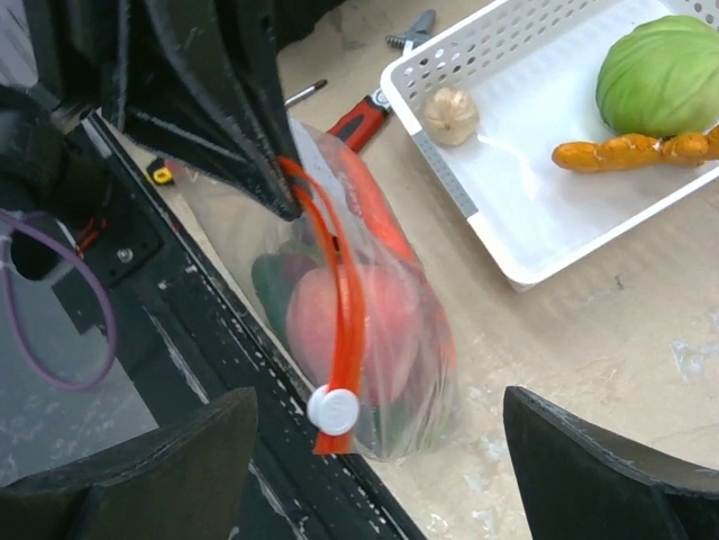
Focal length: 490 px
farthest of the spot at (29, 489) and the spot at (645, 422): the spot at (645, 422)
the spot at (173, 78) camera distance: 18.3 cm
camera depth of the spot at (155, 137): 20.3 cm
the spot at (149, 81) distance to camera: 18.2 cm
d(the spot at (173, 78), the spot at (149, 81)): 0.8 cm
